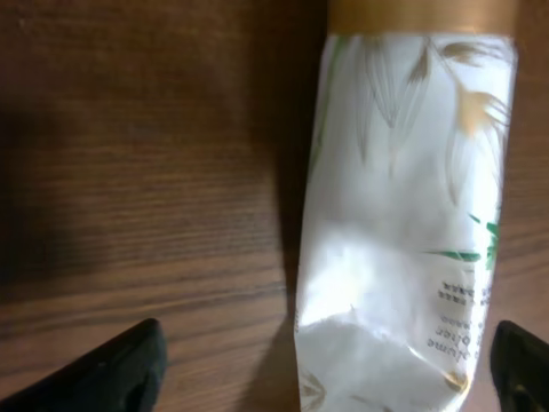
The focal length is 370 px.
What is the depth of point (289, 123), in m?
0.119
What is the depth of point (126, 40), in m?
0.095
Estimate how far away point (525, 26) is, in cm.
14.8
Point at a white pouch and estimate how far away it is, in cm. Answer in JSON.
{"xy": [406, 229], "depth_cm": 10.2}
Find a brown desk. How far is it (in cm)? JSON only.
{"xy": [121, 136], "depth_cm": 10.0}
